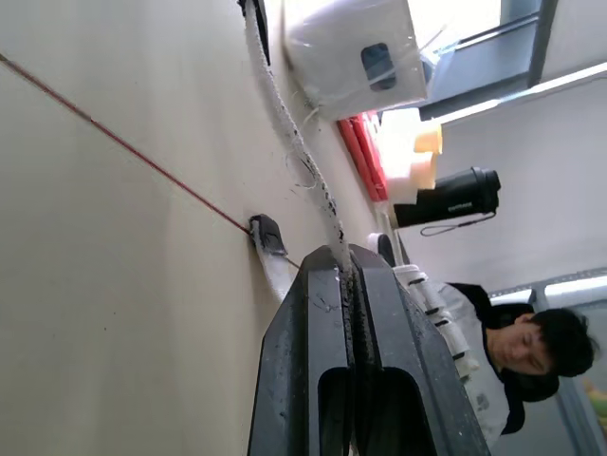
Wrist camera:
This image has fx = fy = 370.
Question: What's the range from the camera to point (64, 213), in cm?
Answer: 8.3 cm

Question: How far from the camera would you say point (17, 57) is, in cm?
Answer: 8.2 cm

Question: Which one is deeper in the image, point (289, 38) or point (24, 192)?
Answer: Point (289, 38)

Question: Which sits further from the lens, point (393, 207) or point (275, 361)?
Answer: Point (393, 207)

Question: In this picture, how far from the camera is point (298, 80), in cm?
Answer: 29.6 cm

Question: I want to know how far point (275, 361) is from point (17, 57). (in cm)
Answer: 8.7 cm

